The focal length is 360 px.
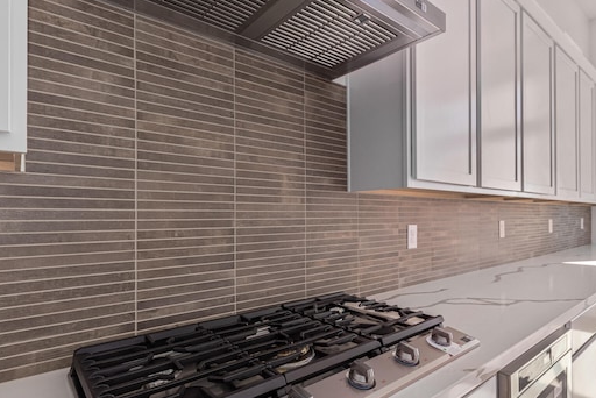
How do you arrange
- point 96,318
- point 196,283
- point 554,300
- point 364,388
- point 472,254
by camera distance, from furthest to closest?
point 472,254, point 554,300, point 196,283, point 96,318, point 364,388

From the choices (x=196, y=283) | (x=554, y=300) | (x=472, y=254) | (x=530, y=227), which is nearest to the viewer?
(x=196, y=283)

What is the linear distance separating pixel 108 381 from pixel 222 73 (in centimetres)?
82

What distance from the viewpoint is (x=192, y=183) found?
39.5 inches

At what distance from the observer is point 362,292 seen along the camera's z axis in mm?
1426

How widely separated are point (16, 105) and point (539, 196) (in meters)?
2.16

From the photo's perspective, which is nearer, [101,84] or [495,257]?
[101,84]

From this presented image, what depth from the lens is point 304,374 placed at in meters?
0.67

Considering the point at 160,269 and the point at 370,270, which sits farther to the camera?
the point at 370,270

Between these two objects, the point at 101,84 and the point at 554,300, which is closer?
the point at 101,84

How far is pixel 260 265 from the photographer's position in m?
1.14

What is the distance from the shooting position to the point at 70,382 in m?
0.73

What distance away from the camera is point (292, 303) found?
1.15m

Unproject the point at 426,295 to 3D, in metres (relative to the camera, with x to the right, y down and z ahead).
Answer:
(0.53, 0.40, 1.47)

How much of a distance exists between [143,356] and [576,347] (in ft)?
4.95

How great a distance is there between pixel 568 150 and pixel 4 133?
2777 millimetres

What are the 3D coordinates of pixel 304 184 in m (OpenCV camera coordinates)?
(0.02, -0.05, 1.26)

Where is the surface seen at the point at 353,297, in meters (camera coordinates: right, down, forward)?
(0.19, 0.34, 1.25)

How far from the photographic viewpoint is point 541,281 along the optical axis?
70.3 inches

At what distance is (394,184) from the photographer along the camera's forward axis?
1.18m

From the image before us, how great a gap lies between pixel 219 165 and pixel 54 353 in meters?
0.59

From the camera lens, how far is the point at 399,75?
1179mm

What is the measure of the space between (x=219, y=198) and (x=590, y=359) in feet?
5.42
